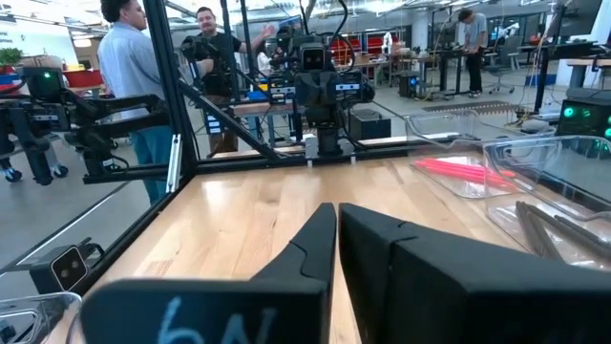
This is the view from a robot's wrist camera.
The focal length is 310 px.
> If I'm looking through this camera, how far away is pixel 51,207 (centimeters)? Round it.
Around 274 cm
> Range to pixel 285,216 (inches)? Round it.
Around 21 in
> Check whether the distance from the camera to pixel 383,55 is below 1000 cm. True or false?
True
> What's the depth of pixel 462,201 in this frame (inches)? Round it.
Around 21 in
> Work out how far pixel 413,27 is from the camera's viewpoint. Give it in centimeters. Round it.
Around 432 cm
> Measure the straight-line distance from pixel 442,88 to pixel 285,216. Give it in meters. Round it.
Around 4.46 m
